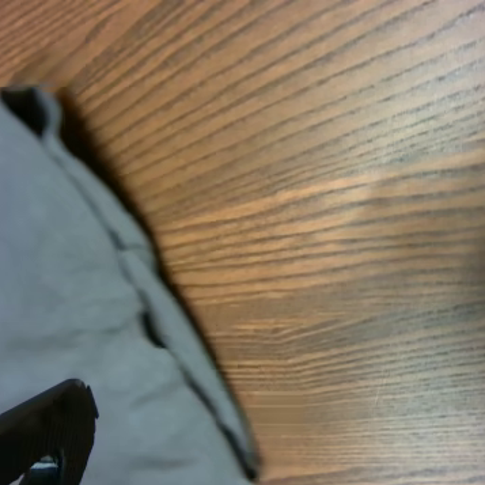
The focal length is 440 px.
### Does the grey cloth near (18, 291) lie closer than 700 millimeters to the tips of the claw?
Yes

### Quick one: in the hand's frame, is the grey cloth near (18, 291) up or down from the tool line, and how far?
Down by 94 millimeters

